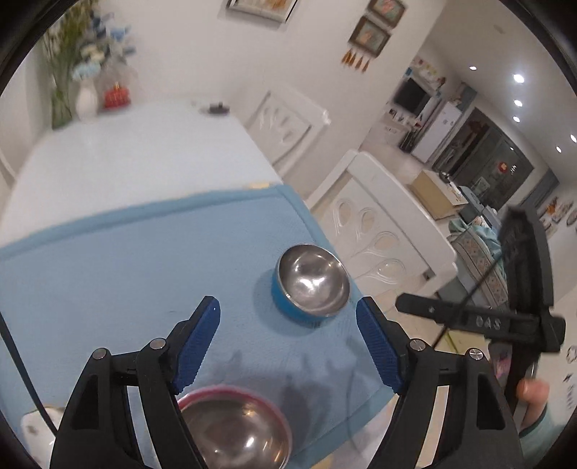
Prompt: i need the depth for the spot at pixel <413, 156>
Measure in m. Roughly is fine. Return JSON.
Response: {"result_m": 4.50}

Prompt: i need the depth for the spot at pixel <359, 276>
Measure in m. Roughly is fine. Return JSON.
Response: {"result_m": 0.50}

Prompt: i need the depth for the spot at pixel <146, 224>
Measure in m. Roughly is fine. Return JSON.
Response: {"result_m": 0.32}

